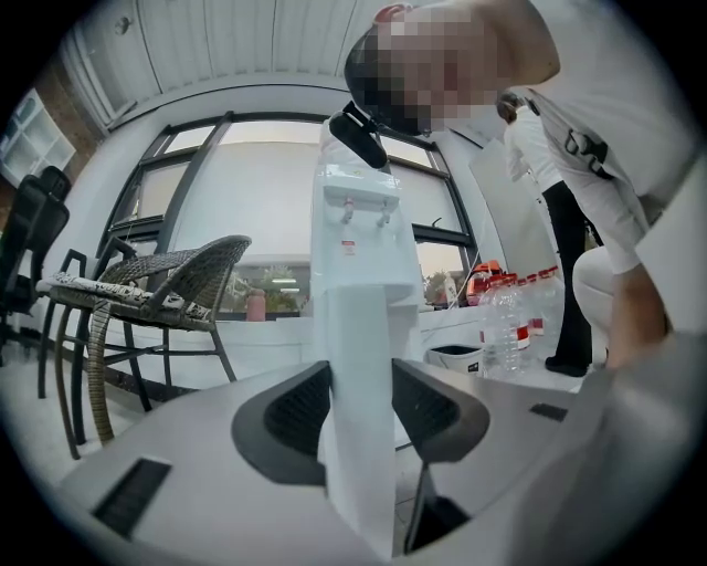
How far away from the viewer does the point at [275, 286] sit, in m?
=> 0.998 metres
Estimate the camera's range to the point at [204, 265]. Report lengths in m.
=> 0.246 metres
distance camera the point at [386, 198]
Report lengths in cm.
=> 44.5 centimetres
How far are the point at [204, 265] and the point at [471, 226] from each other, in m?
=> 1.958 metres
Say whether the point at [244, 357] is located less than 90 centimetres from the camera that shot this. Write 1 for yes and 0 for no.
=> 1
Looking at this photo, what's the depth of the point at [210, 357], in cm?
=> 49.3 centimetres
